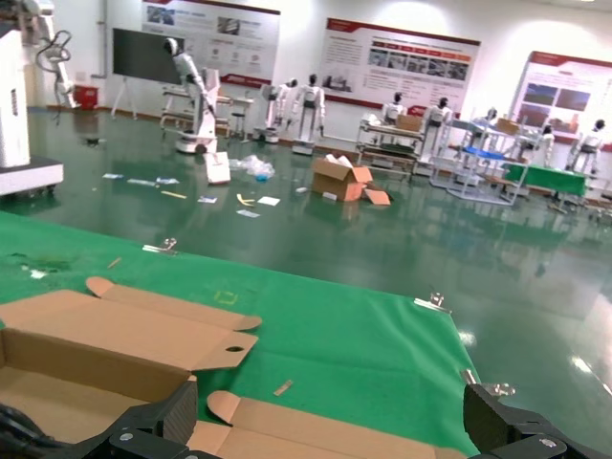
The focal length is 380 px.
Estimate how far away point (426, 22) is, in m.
6.154
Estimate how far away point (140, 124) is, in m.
7.081
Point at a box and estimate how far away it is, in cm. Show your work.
Position in the image: (340, 181)
Edge pixels: (313, 176), (363, 185)
Size in the image = sqrt((363 - 313)^2 + (185 - 176)^2) = 51 px
Physical size: about 60.7 cm
Depth = focal length * physical size / size in the image = 380 * 60.7 / 51 = 452.3 cm
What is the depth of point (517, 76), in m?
6.026
